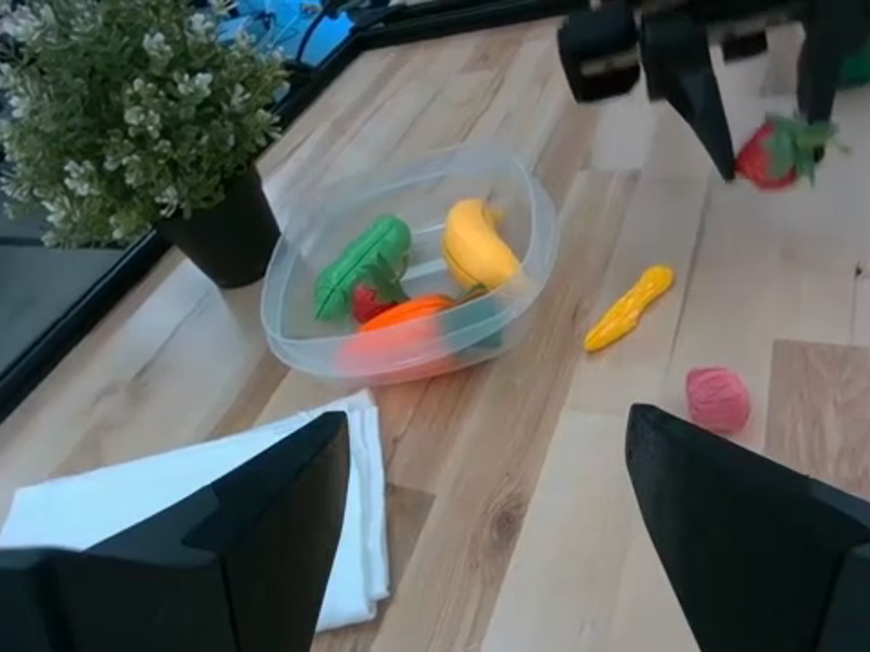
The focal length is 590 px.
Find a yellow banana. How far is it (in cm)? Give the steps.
Location: (475, 243)
Endpoints: (449, 262), (498, 232)
Size in pixels = sqrt((498 - 449)**2 + (262 - 232)**2) = 57 px
Physical size ~ 3.4 cm
Distance from the camera = focal length * physical size / size in pixels = 590 * 3.4 / 57 = 35.2 cm
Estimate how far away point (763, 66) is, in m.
0.442
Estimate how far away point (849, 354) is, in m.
0.264
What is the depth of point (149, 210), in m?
0.345
